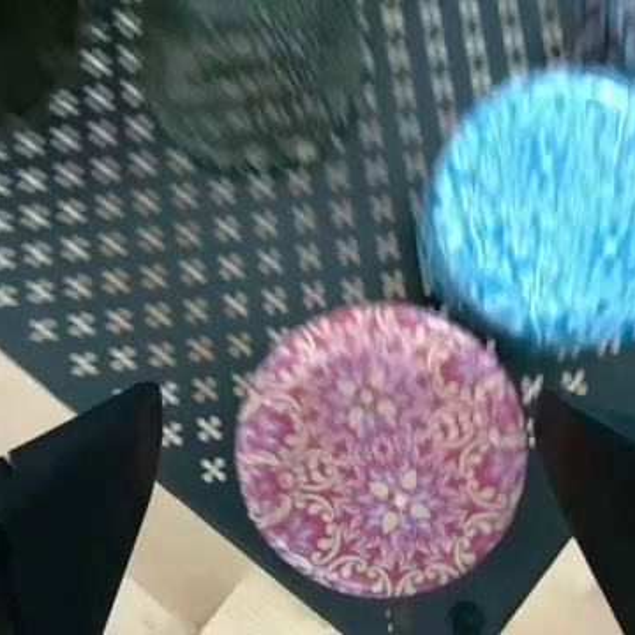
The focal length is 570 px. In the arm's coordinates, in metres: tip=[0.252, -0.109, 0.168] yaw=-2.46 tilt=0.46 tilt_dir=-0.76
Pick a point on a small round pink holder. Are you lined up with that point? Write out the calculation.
Small round pink holder: pixel (383, 434)
Going straight down, the gripper lands at: (354, 407)
Gap right in the picture ≈ 0.006 m
Gap up in the picture ≈ -0.006 m
Picture right, in the arm's axes = (cos(yaw), sin(yaw)) = (cos(-2.46), sin(-2.46)) = (-0.777, -0.630)
Picture up, in the arm's axes = (-sin(yaw), cos(yaw)) = (0.630, -0.777)
Move = gap right · picture right + gap up · picture up = 0.006 · (-0.777, -0.630) + (-0.006) · (0.630, -0.777) = (-0.008, 0.001) m
New position = tip + move = (0.252, -0.109) + (-0.008, 0.001) = (0.244, -0.108) m
Length of the move = √((-0.008)² + 0.001²) = 0.008 m
Lined up (within 0.02 m)? 0.008 < 0.02, so yes
